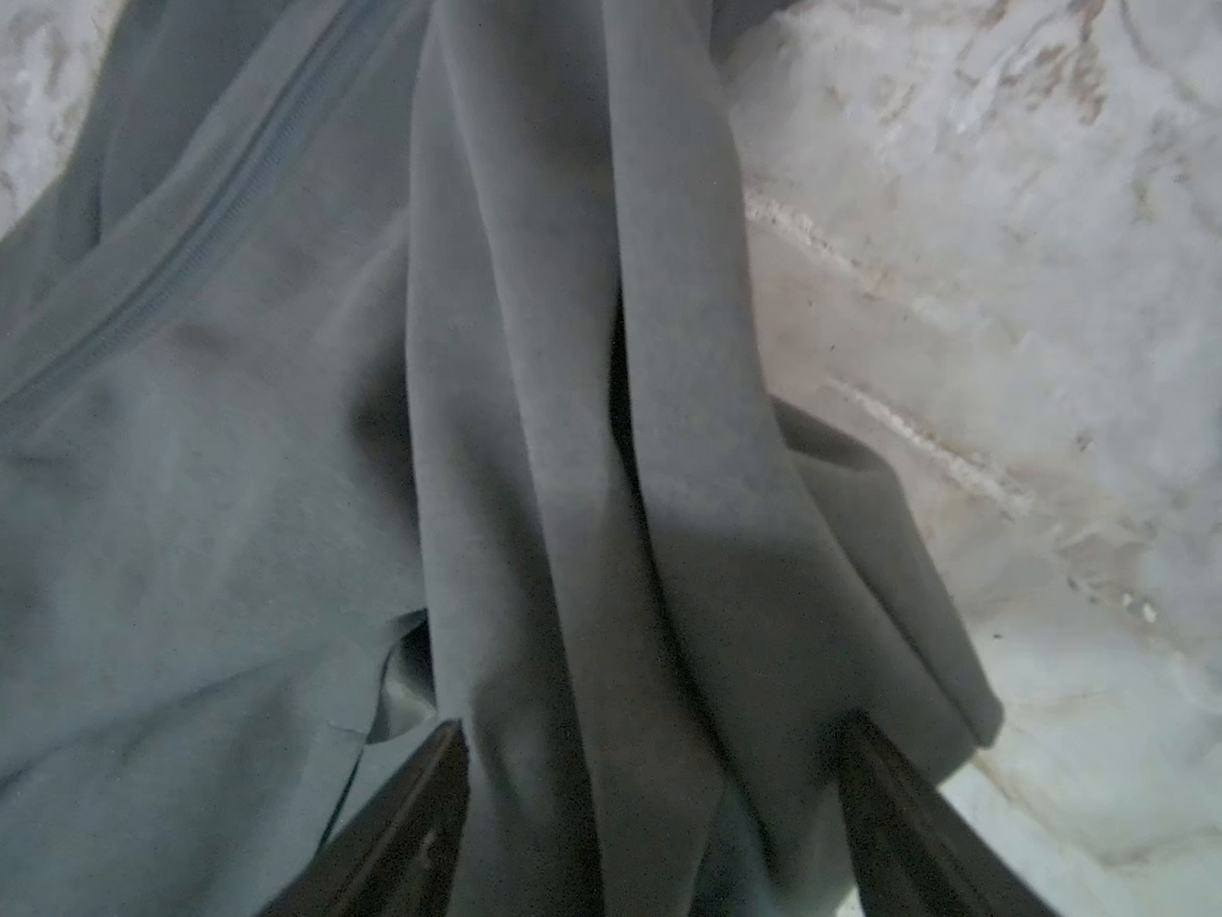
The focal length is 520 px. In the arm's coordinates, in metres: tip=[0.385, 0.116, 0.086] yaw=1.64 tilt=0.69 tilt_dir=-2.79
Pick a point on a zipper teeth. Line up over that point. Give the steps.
Zipper teeth: at (201, 240)
Where the gripper would land: (700, 666)
Gap right in the image ≈ -0.143 m
Gap up in the image ≈ 0.122 m
Image right, in the arm's axes = (cos(yaw), sin(yaw)) = (cos(1.64), sin(1.64)) = (-0.069, 0.998)
Image up, in the arm's axes = (-sin(yaw), cos(yaw)) = (-0.998, -0.069)
Move = gap right * image right + gap up * image up = -0.143 * (-0.069, 0.998) + 0.122 * (-0.998, -0.069) = (-0.112, -0.151) m
New position = tip + move = (0.385, 0.116) + (-0.112, -0.151) = (0.273, -0.035) m
Length of the move = sqrt((-0.112)^2 + (-0.151)^2) = 0.188 m
Lined up already (within 0.02 m)? 0.188 >= 0.02, so no
